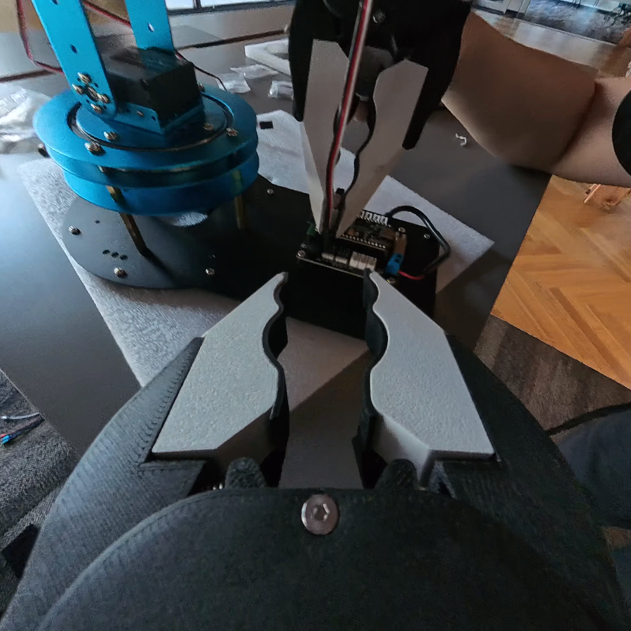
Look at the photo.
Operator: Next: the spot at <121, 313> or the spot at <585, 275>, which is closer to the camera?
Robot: spot at <121, 313>
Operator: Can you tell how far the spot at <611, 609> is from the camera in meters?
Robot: 0.043
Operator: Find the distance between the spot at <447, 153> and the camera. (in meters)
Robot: 0.365
